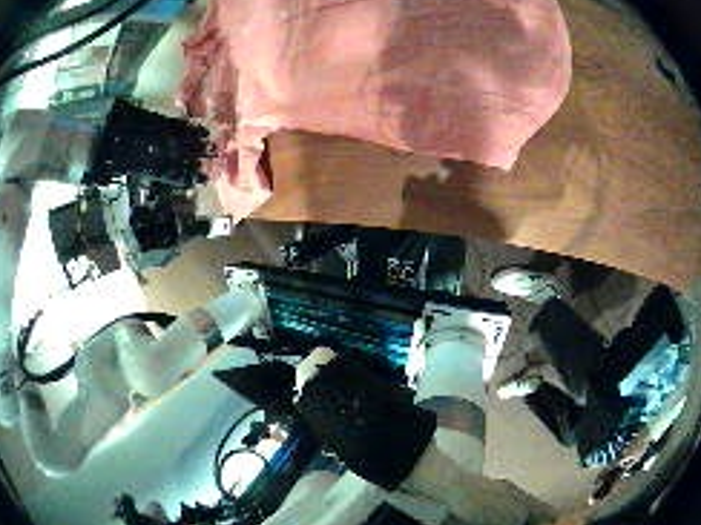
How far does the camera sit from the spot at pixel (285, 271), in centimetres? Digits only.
45.4

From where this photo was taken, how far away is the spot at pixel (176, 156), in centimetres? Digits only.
15.6

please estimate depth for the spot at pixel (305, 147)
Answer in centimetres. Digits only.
26.0

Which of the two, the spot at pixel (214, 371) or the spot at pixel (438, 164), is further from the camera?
spot at pixel (214, 371)

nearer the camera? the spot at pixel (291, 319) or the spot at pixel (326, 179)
spot at pixel (326, 179)

